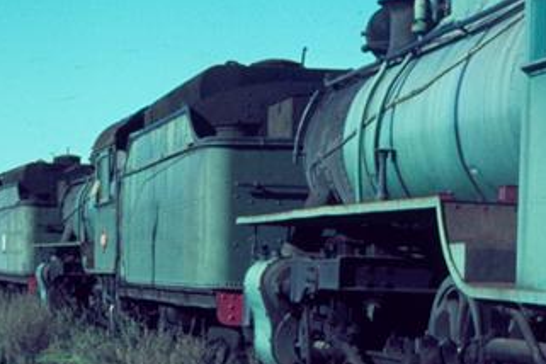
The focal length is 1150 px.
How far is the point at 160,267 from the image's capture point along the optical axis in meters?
14.2

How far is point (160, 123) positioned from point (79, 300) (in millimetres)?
8891

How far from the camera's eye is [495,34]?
23.8ft

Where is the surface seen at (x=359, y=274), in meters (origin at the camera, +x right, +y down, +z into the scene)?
(0.64, 0.70, 8.75)

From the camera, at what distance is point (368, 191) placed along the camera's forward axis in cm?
940

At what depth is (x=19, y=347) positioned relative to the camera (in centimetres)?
1750

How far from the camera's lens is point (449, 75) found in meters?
7.82

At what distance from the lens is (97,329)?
66.3 ft

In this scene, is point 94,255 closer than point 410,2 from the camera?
No

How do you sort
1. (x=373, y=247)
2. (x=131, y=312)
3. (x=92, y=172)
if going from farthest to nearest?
(x=92, y=172)
(x=131, y=312)
(x=373, y=247)

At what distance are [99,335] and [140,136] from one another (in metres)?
4.67

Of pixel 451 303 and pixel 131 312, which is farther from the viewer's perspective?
pixel 131 312

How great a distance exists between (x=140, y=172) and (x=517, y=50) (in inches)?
382

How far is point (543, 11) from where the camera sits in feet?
19.4

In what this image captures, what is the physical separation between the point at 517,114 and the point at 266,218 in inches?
171

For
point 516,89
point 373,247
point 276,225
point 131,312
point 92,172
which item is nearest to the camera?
point 516,89

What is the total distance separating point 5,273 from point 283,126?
716 inches

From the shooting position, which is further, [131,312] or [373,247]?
[131,312]

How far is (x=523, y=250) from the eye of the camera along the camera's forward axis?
5809 millimetres

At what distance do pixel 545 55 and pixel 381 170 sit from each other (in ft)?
10.5

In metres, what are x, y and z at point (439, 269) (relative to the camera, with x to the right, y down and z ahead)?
(1.22, 0.66, 8.73)

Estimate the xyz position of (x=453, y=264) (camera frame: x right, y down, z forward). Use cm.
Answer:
(97, 45, 637)

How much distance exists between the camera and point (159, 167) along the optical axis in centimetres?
1455
